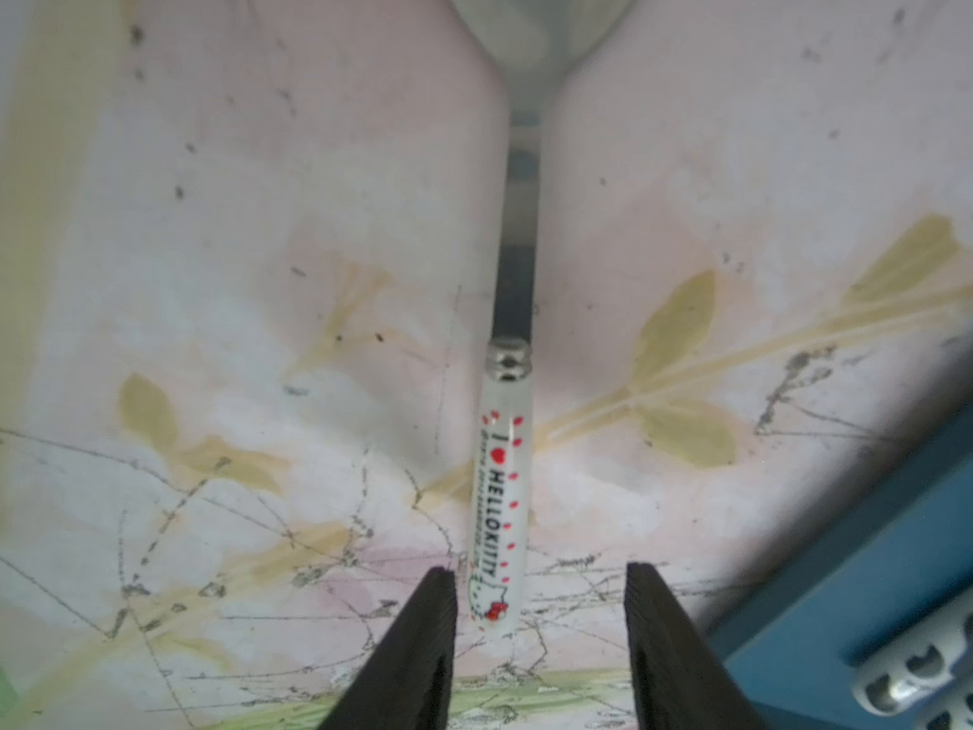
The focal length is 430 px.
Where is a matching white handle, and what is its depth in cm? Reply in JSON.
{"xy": [504, 438], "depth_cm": 8.5}
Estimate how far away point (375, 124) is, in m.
0.068
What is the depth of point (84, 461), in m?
0.099
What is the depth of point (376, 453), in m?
0.100
